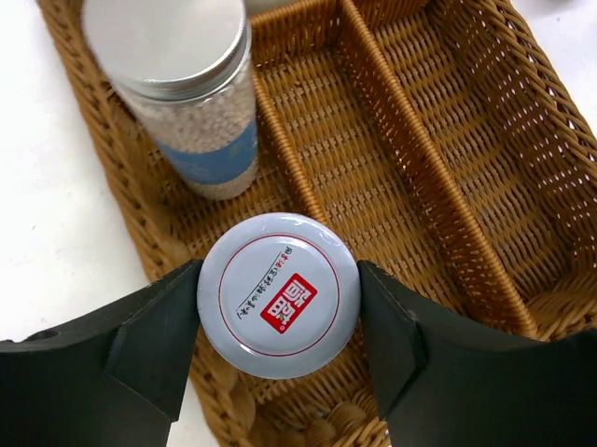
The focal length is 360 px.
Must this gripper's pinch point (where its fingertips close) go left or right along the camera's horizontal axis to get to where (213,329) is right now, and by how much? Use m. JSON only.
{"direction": "left", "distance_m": 0.022}

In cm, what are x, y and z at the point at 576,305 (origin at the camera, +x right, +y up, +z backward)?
(17.8, -4.8, -22.5)

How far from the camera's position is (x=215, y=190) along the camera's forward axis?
0.791ft

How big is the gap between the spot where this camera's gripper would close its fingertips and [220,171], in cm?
8.6

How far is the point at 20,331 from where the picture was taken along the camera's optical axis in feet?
0.835

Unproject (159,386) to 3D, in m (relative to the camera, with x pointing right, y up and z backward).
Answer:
(-0.036, -0.043, -0.099)

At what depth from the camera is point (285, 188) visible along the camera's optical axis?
0.272 meters

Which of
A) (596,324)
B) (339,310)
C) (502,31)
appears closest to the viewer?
(339,310)

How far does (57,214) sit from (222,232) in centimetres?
12.6

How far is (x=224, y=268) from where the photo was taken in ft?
0.416

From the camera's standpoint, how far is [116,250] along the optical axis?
0.879 ft

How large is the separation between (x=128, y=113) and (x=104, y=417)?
8.99 inches

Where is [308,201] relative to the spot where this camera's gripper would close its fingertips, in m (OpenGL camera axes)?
(0.015, 0.033, -0.073)

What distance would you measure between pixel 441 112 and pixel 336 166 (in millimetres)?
98

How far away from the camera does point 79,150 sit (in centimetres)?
27.9

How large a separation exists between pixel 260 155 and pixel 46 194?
0.165 meters

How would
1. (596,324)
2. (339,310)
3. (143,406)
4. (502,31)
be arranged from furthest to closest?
(502,31) > (596,324) > (339,310) > (143,406)

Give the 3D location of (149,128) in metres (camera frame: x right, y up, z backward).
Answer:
(-0.065, 0.046, -0.165)

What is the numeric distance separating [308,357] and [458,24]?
287mm

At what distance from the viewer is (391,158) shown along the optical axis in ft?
0.919

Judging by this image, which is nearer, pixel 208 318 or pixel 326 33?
pixel 208 318

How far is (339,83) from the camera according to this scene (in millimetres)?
288

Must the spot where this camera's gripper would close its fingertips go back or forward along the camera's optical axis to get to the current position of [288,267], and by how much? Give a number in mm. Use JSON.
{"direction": "back", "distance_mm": 24}

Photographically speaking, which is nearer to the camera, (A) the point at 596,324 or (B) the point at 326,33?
(A) the point at 596,324

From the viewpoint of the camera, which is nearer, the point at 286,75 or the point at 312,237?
the point at 312,237

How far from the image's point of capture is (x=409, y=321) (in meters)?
0.082

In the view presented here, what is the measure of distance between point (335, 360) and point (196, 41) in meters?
0.214
